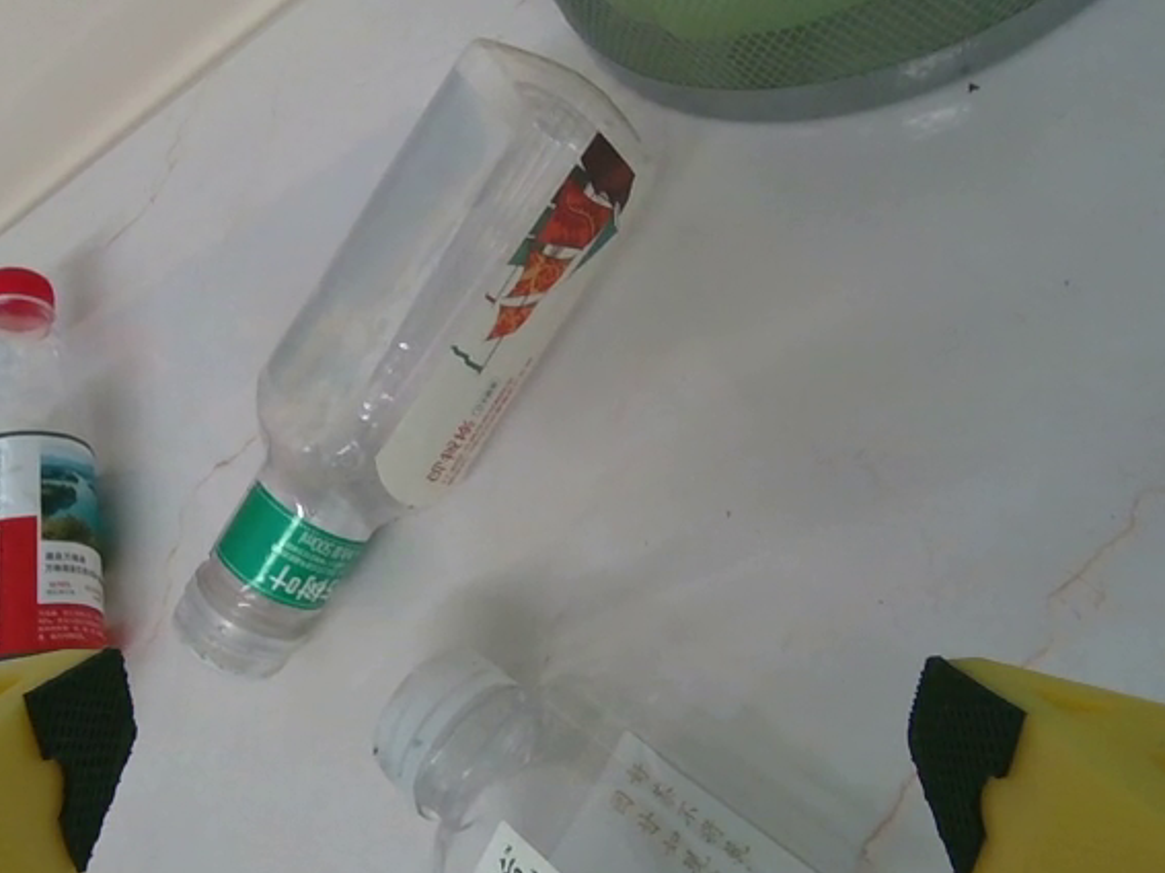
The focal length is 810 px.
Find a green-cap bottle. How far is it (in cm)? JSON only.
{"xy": [432, 356], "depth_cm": 22.2}
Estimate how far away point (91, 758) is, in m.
0.087
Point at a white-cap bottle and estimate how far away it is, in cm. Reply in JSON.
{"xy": [555, 798], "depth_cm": 22.0}
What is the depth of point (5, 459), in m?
0.310
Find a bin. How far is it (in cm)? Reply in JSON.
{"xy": [822, 17], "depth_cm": 21.4}
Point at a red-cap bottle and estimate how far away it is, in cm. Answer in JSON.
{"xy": [11, 489], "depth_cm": 30.5}
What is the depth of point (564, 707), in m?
0.227
